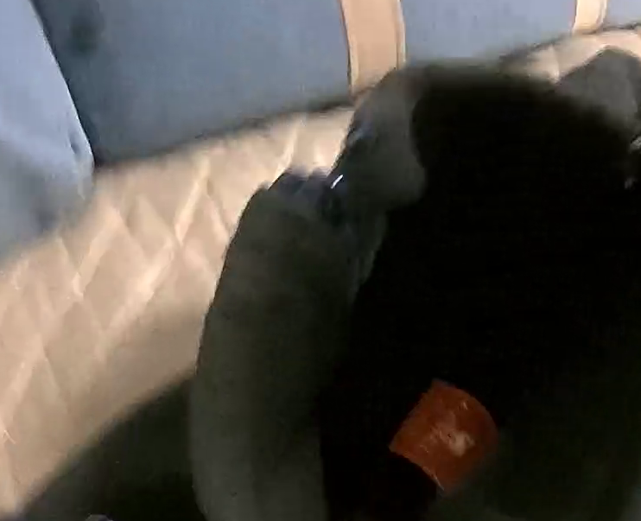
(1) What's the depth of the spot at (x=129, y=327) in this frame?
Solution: 0.30 m
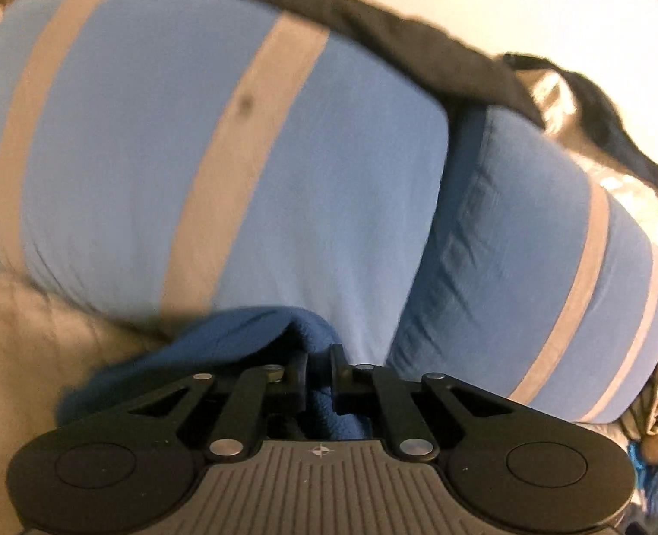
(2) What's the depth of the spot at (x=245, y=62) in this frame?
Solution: 0.20 m
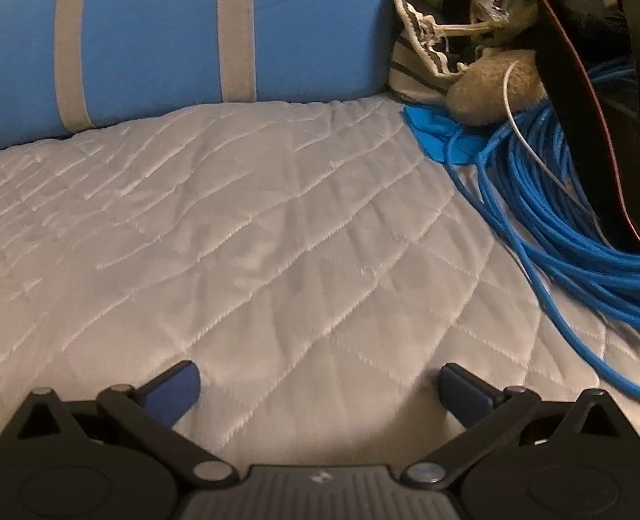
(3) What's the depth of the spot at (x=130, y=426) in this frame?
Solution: 0.07 m
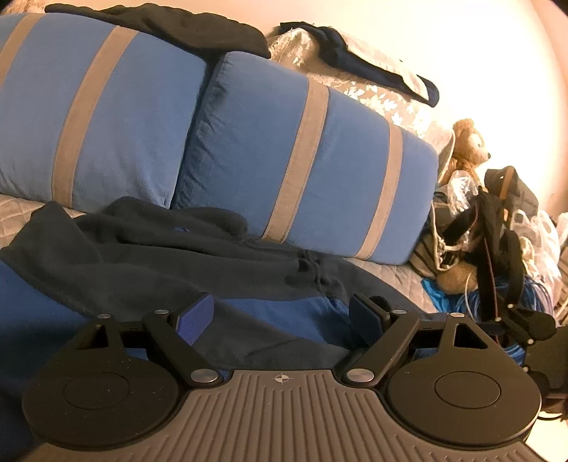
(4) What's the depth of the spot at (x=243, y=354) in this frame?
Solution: 0.23 m
